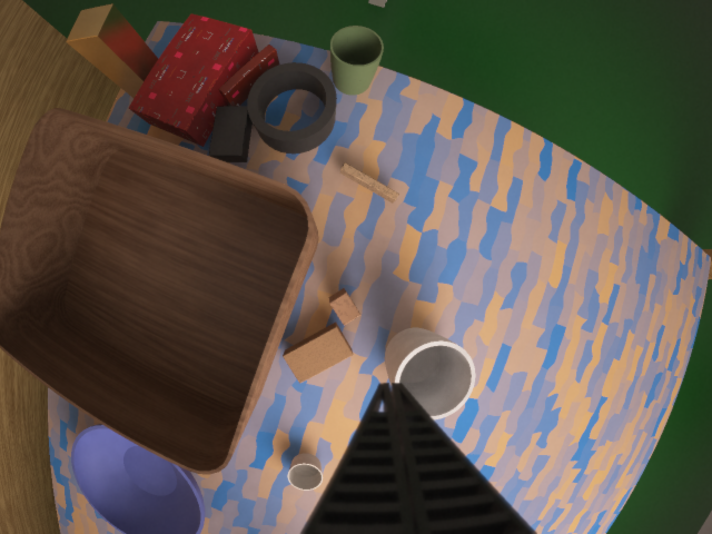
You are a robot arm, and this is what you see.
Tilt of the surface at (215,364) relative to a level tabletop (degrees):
0
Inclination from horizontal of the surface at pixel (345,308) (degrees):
0
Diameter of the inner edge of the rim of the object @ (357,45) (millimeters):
53
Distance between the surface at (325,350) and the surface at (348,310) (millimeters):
59
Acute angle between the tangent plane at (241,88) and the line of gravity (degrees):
1
